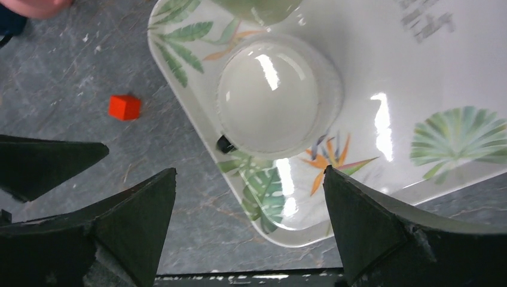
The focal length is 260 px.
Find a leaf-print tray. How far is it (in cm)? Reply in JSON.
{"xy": [414, 139], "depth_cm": 22.9}
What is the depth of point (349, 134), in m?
0.247
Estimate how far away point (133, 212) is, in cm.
9.5
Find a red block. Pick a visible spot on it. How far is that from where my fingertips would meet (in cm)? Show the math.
Where the fingertips would meet: at (249, 173), depth ≈ 15.0 cm
Red block: at (124, 104), depth ≈ 31.1 cm
Ahead = object depth − fingertip depth = 31.1 − 15.0 = 16.1 cm
Right of the fingertips ≈ -15.4 cm
Down from the fingertips ≈ -6.5 cm
Distance = √(ahead² + right² + down²) = √(16.1² + (-15.4)² + (-6.5)²) = 23.2 cm
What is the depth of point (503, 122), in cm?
20.6
